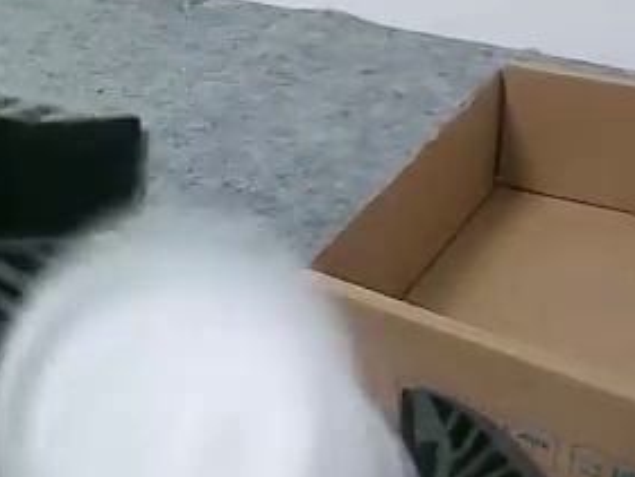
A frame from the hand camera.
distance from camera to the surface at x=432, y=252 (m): 0.36
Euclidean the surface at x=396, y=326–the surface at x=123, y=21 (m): 0.36
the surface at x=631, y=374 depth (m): 0.31
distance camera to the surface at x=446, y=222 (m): 0.36
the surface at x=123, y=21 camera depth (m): 0.56
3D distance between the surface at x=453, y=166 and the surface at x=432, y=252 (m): 0.03
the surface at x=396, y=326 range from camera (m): 0.25
